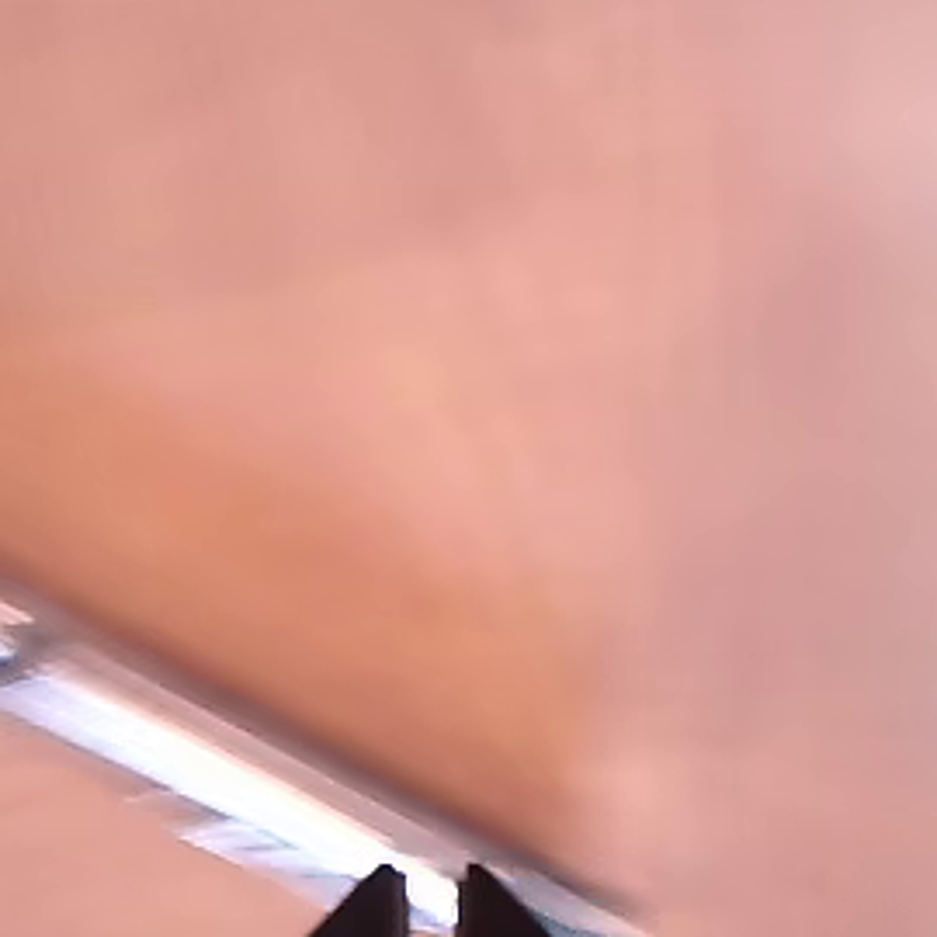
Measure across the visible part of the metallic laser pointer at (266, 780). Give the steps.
Actual size ≈ 1.9 cm
Opposite edges: (226, 855), (290, 736)
Size in pixels = √((290 - 226)² + (855 - 736)²) = 135 px
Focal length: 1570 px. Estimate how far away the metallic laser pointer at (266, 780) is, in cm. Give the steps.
Distance from the camera = focal length × actual size / size in pixels = 1570 × 1.9 / 135 = 22.1 cm
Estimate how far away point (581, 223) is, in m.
0.253
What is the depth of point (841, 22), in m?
0.273
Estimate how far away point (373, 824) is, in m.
0.225
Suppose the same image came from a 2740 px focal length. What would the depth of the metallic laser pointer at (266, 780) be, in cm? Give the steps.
Distance from the camera = focal length × actual size / size in pixels = 2740 × 1.9 / 135 = 38.6 cm
